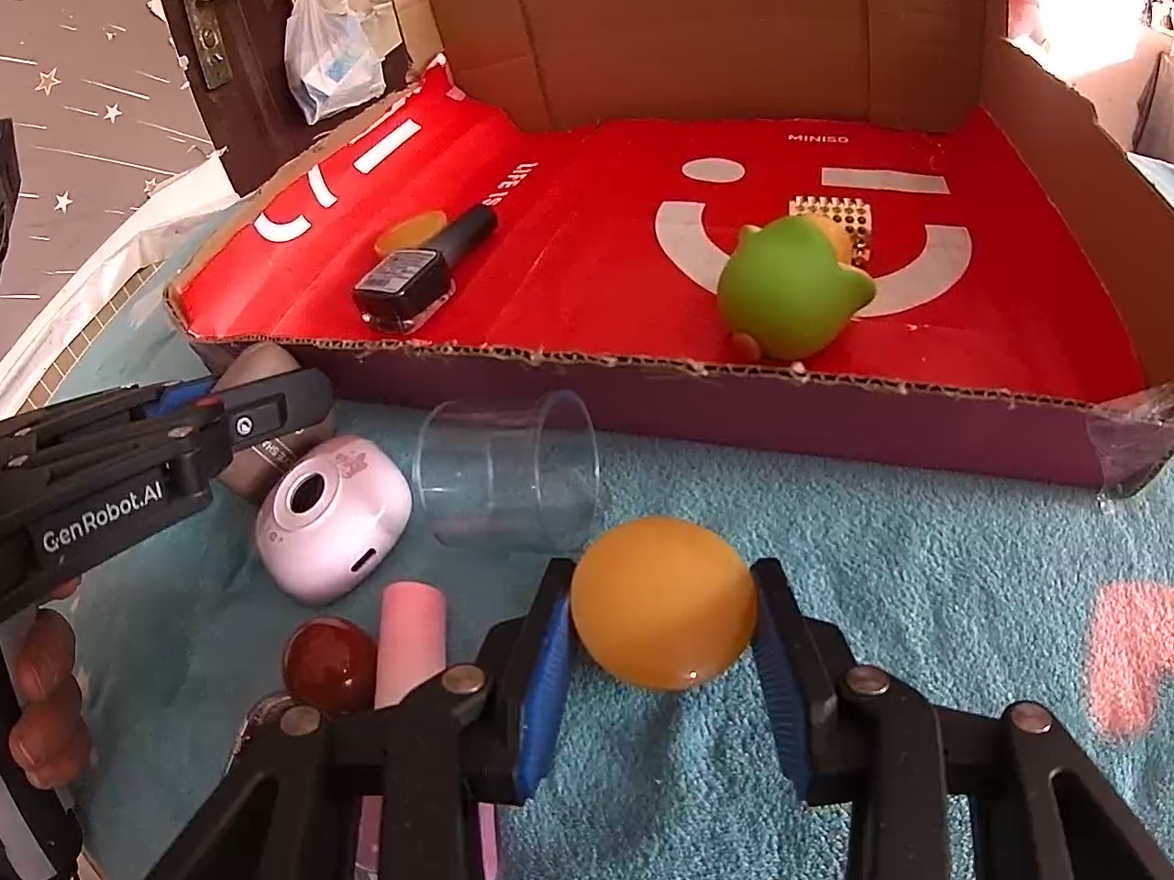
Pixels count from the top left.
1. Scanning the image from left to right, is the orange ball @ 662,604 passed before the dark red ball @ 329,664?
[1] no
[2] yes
1
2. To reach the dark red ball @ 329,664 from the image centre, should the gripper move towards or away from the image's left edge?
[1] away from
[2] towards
2
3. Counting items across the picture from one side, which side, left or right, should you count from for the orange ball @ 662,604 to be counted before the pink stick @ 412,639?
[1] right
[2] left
1
